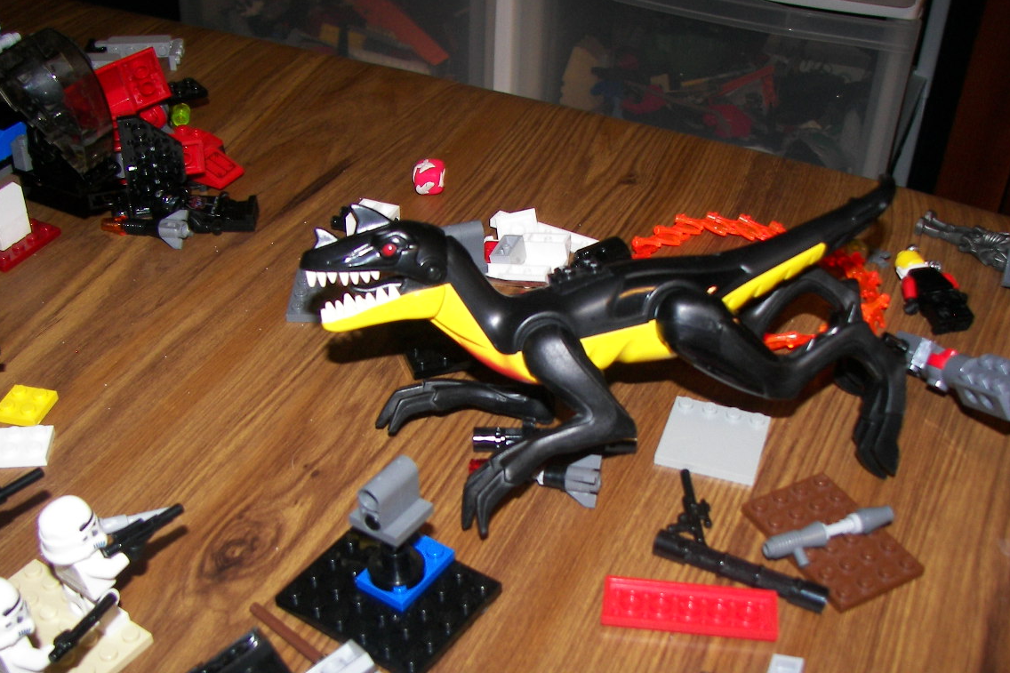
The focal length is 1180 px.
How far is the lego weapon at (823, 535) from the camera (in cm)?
34.6
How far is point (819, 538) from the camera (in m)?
0.342
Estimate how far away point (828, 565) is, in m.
0.353
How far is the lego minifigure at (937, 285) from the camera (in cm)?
45.7
